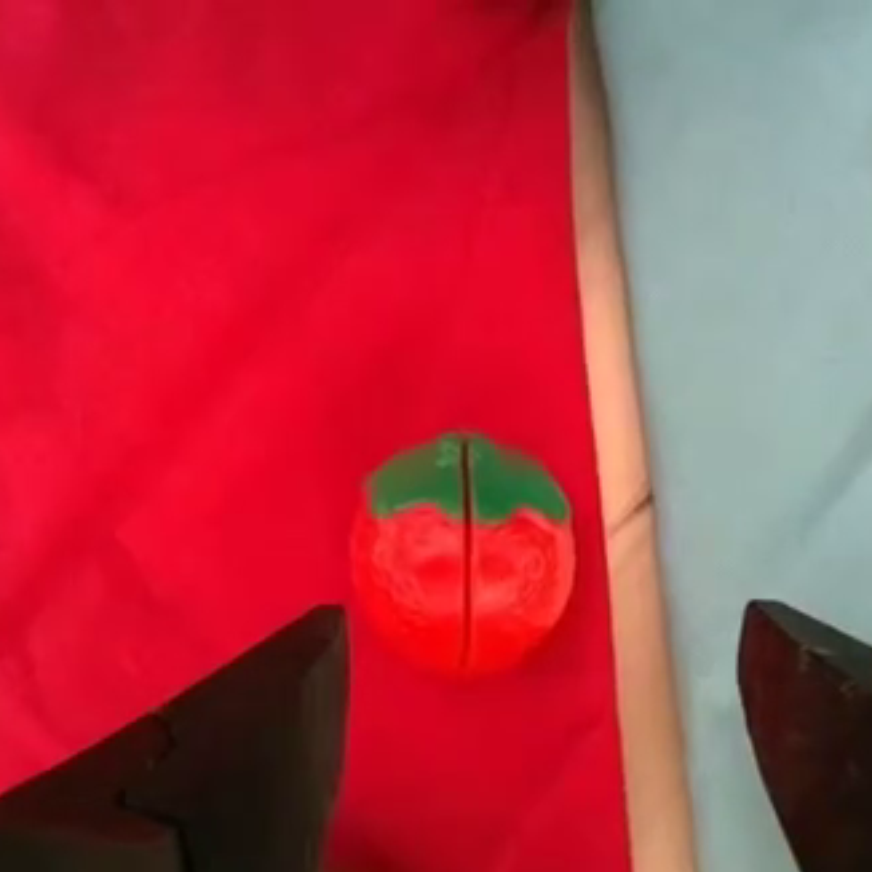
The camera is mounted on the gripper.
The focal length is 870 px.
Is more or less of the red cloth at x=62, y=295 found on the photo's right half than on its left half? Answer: Less
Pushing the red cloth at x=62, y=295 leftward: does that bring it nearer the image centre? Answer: No
